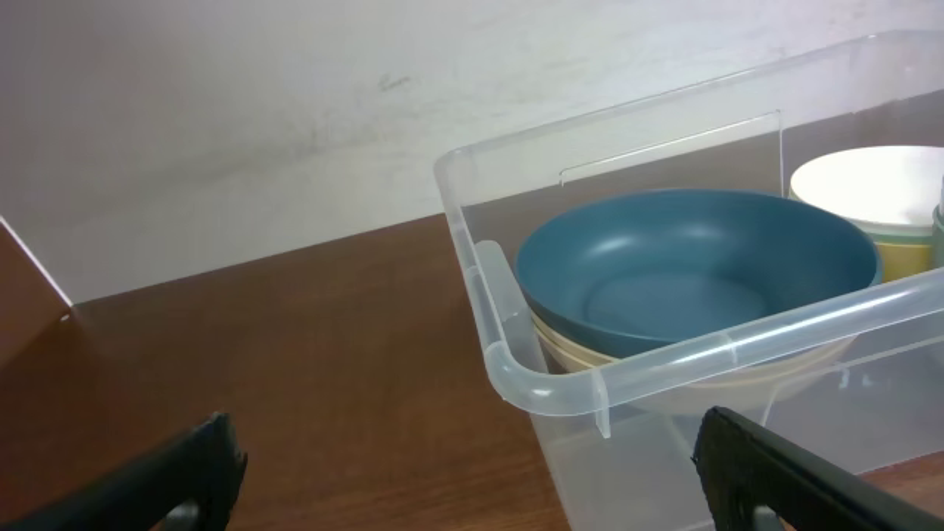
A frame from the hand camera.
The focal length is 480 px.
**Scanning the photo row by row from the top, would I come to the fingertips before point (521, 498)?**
Yes.

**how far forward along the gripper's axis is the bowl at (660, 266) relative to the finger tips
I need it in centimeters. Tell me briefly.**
Roughly 26.1cm.

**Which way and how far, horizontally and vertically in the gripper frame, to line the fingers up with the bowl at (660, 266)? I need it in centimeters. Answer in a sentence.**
The gripper should go 14.4cm to the right and 9.0cm down.

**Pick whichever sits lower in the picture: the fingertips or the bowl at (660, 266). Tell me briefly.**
In the picture, the fingertips appear lower than the bowl at (660, 266).

